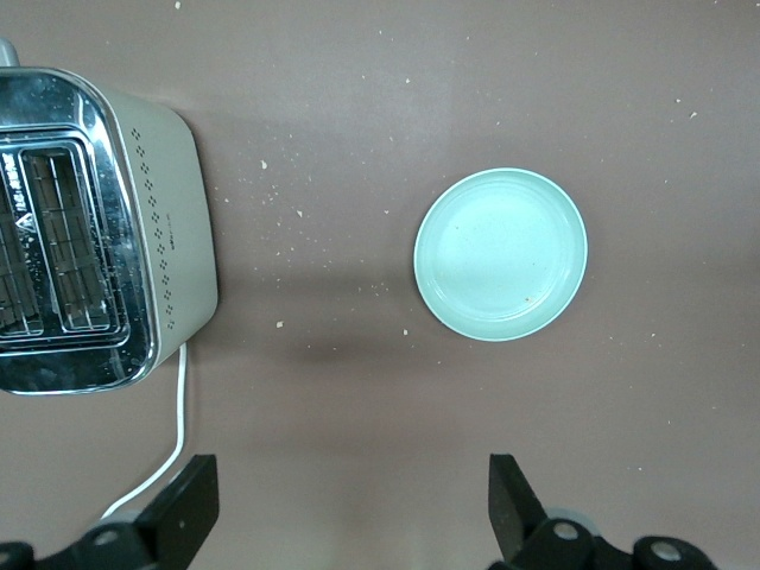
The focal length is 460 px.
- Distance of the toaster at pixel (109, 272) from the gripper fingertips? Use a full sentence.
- The toaster is located 282 millimetres from the end effector's fingertips.
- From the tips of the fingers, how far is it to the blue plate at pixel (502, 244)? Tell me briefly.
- Distance from the fingertips to the blue plate: 417 millimetres.
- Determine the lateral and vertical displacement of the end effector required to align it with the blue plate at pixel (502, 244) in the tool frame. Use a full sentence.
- The in-plane displacement from the gripper axis to the blue plate at pixel (502, 244) amounts to 148 millimetres to the right and 83 millimetres up.
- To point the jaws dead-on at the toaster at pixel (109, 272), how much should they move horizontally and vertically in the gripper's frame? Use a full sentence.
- The alignment correction needed for the toaster at pixel (109, 272) in the gripper's own frame is 200 millimetres to the left and 59 millimetres up.
